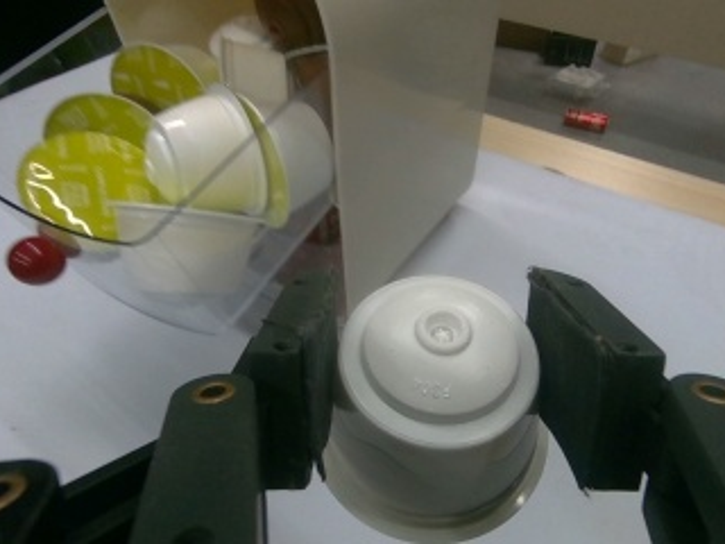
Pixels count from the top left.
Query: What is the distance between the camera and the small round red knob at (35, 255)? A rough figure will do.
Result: Around 17 centimeters.
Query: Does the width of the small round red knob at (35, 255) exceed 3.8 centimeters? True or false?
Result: false
